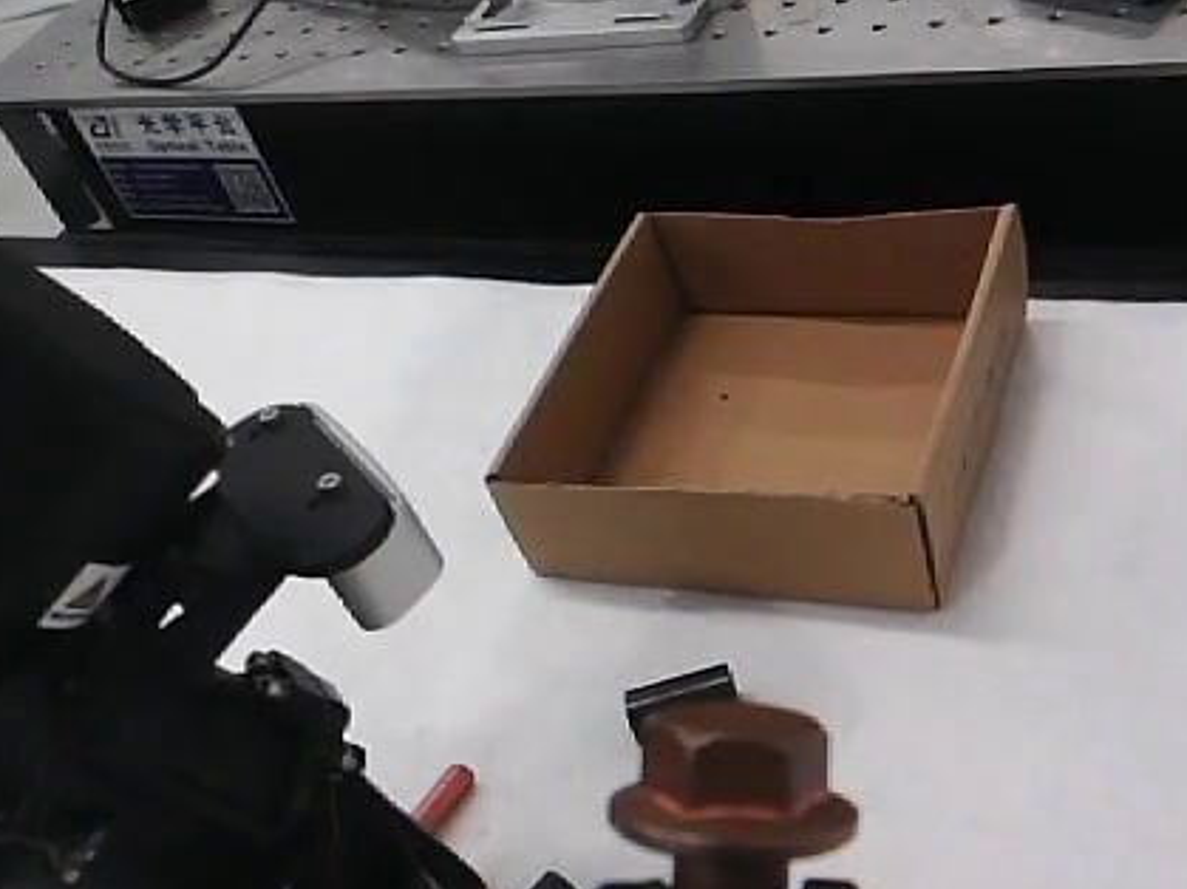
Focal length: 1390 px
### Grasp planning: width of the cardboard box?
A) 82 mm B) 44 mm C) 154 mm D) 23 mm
C)

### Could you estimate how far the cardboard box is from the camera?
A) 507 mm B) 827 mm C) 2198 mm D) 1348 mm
A)

